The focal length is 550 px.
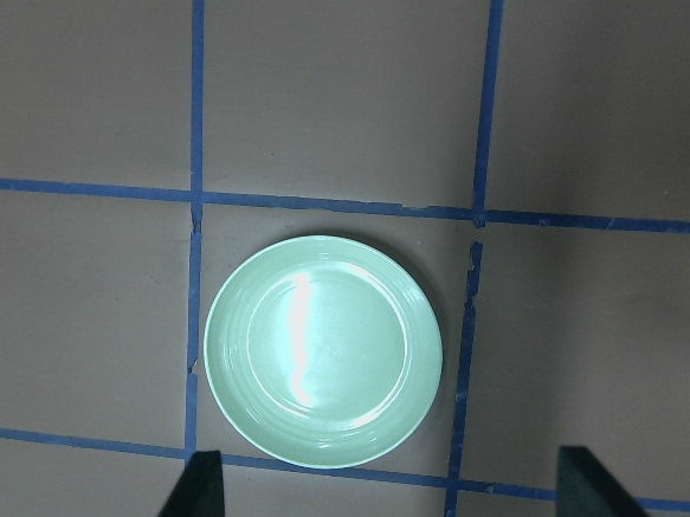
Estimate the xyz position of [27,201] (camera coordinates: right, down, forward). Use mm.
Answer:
(-286, -51, 493)

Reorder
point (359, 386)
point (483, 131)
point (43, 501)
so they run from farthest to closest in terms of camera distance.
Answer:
1. point (43, 501)
2. point (359, 386)
3. point (483, 131)

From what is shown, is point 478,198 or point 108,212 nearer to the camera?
point 478,198

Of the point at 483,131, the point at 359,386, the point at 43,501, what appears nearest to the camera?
the point at 483,131

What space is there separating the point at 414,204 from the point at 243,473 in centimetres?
29.5

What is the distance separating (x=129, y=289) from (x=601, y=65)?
441mm

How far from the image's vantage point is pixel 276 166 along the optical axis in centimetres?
46.7

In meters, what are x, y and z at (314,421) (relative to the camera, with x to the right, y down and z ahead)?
(-0.028, 0.146, 0.488)

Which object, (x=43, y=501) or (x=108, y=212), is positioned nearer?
(x=108, y=212)

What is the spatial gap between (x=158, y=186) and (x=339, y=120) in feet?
0.553

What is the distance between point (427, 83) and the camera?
446 mm

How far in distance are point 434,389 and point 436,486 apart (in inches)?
3.87

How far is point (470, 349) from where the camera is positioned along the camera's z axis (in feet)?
1.552

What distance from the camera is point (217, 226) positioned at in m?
0.479

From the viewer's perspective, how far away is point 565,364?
0.467 meters

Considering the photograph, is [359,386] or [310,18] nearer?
[310,18]

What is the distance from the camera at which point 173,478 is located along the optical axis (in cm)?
51.7

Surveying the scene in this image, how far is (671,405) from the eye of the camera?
0.463 metres

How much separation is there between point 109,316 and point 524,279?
0.371m

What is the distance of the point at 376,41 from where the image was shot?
17.53 inches

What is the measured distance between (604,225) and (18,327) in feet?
1.738

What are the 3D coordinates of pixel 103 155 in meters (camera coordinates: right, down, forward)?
(-0.212, -0.090, 0.480)

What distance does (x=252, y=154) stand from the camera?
1.534 feet
